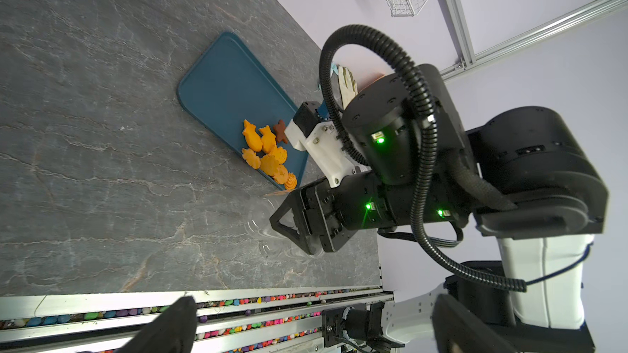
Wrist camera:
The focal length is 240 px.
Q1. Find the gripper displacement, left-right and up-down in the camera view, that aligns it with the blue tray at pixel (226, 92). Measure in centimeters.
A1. Left: 15.7 centimetres; up: 1.5 centimetres

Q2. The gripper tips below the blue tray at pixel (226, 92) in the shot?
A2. Yes

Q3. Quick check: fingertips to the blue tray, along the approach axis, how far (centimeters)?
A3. About 41.6 centimetres

